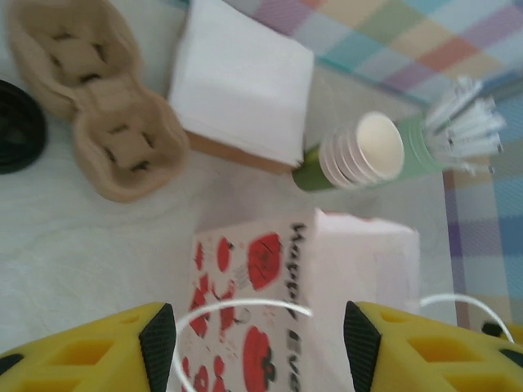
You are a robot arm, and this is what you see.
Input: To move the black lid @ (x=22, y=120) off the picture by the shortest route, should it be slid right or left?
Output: Left
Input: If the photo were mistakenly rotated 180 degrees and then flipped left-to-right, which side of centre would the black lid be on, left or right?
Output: Left
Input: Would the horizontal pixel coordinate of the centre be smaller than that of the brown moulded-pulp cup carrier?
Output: No
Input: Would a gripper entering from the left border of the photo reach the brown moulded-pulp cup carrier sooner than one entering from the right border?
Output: Yes
